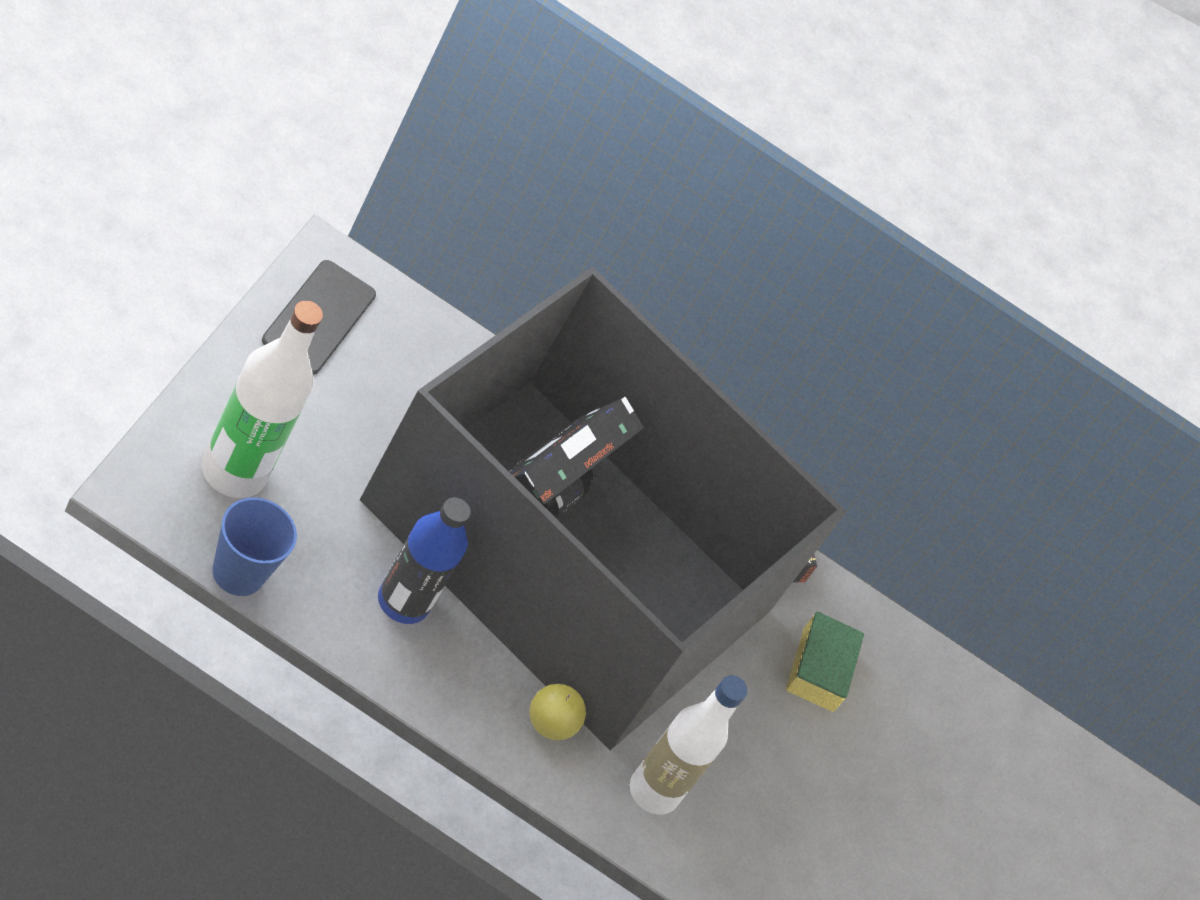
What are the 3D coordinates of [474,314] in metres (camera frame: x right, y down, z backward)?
(-0.167, -0.181, -4.153)

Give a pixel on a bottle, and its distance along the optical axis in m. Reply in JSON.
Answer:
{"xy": [686, 749], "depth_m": 3.304}

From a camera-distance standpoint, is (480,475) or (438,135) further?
(438,135)

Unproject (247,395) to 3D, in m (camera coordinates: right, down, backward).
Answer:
(-0.375, -0.058, -3.315)

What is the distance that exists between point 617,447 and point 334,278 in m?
0.417

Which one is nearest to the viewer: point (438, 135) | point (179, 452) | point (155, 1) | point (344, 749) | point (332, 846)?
point (332, 846)

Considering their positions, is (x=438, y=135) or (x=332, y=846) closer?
(x=332, y=846)

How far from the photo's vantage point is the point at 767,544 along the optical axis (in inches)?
139.86

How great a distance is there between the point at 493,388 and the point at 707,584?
1.105 ft

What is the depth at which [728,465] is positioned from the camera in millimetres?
3528

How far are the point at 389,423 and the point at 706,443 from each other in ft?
1.200

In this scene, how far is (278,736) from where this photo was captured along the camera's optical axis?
3.105 m

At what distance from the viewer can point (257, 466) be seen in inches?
133.85

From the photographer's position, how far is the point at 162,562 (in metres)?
3.371

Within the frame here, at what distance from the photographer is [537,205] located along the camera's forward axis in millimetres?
3966

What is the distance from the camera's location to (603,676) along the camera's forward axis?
11.073 feet

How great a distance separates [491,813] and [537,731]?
3.470 feet

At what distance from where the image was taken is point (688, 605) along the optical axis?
11.744 ft
